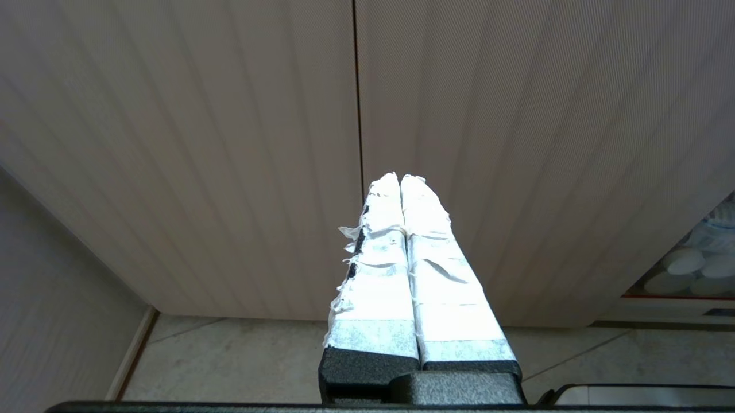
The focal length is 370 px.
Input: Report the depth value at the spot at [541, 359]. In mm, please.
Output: The camera is 724 millimetres from the spot at [541, 359].
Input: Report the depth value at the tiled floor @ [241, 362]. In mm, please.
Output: The camera is 737 millimetres from the tiled floor @ [241, 362].
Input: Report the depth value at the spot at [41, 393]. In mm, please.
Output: The camera is 552 millimetres from the spot at [41, 393].
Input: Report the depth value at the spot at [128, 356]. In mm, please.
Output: The camera is 719 millimetres from the spot at [128, 356].
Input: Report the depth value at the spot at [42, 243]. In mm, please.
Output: The camera is 542 millimetres from the spot at [42, 243].
